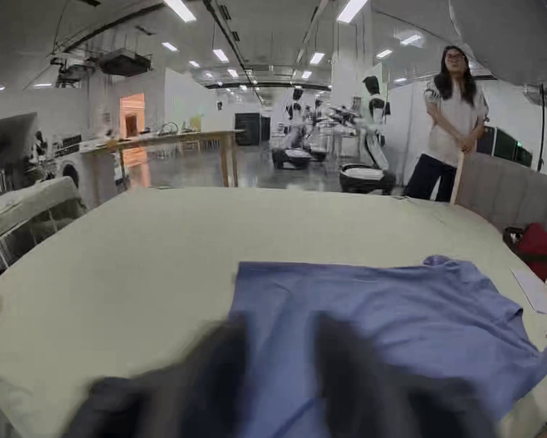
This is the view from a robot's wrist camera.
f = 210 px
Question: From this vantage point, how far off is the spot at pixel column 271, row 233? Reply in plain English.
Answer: 60 centimeters, roughly.

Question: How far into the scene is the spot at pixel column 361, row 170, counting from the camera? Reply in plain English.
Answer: Approximately 237 centimeters.

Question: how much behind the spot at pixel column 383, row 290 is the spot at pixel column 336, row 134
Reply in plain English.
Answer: Something like 338 centimeters.

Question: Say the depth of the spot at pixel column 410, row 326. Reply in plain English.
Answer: Around 28 centimeters.

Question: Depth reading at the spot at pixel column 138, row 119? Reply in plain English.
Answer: I'd estimate 546 centimeters.

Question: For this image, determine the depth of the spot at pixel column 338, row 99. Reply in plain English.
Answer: 495 centimeters, roughly.

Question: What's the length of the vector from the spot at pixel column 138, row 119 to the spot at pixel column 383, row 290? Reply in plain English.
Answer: Around 775 centimeters, point to point.

